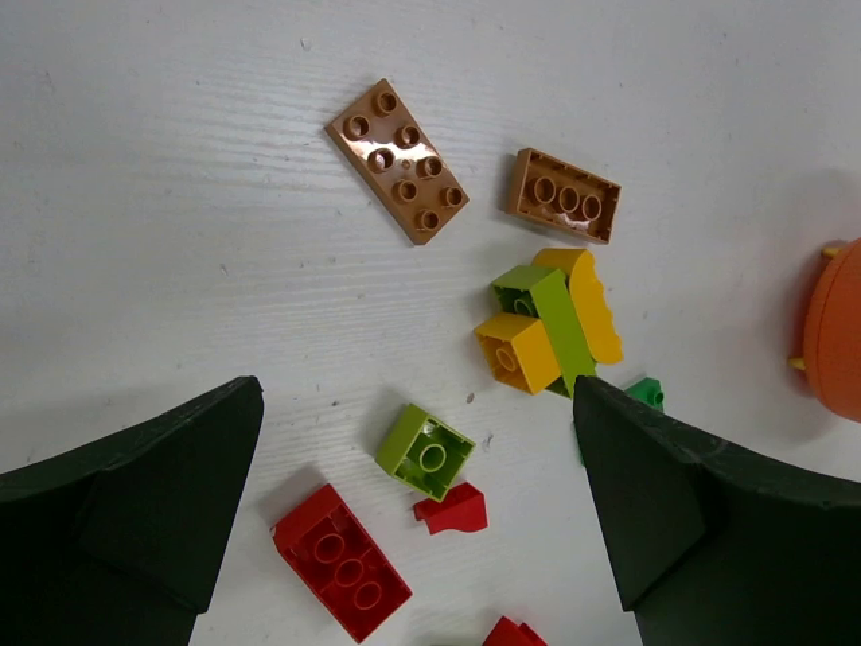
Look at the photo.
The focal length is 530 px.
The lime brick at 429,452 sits 10.1 cm from the gripper's fingertips.
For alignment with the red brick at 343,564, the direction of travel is left.
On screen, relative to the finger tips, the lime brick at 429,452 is lower.
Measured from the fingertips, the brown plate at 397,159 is 11.3 cm away.
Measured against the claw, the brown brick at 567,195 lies right.
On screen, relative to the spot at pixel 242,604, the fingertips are higher.
